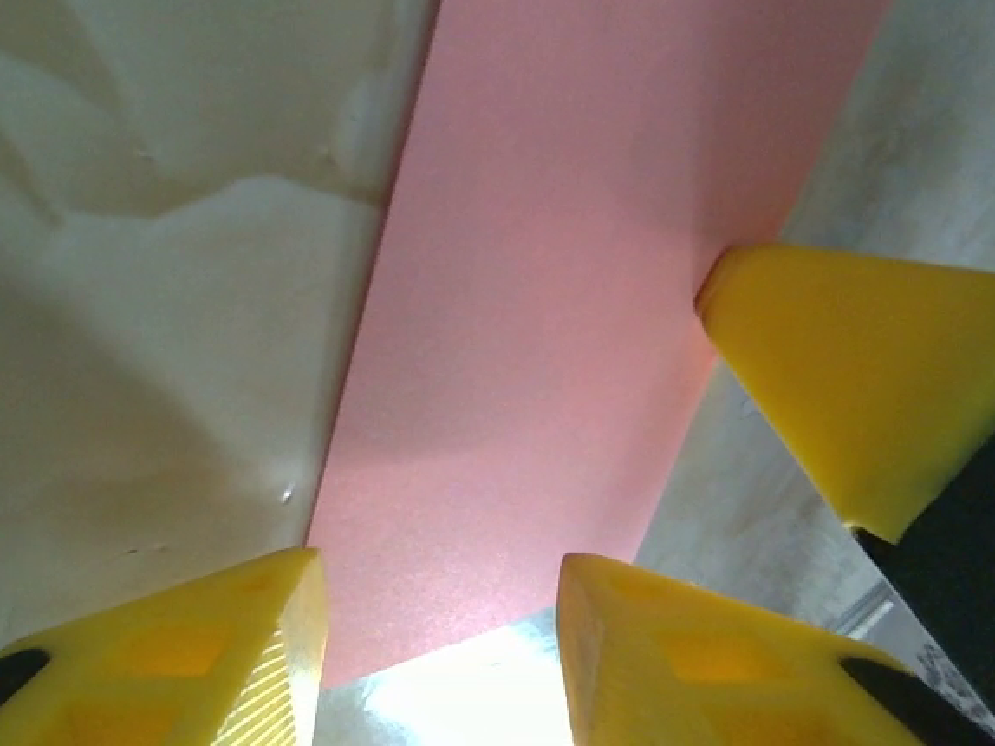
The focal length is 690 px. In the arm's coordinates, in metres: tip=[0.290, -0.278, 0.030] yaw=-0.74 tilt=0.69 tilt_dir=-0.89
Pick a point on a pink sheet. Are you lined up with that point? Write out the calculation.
Pink sheet: at (635, 82)
Where the gripper would land, going straight down: (381, 521)
Gap right in the picture ≈ 0.044 m
Gap up in the picture ≈ 0.059 m
Picture right, in the arm's axes = (cos(yaw), sin(yaw)) = (cos(-0.74), sin(-0.74)) = (0.738, -0.674)
Picture up, in the arm's axes = (-sin(yaw), cos(yaw)) = (0.674, 0.738)
Move = gap right × picture right + gap up × picture up = 0.044 × (0.738, -0.674) + 0.059 × (0.674, 0.738) = (0.072, 0.014) m
Target = tip + move = (0.290, -0.278) + (0.072, 0.014) = (0.362, -0.264) m
Length of the move = √(0.072² + 0.014²) = 0.073 m
Lined up (within 0.02 m)? 0.073 ≥ 0.02, so no
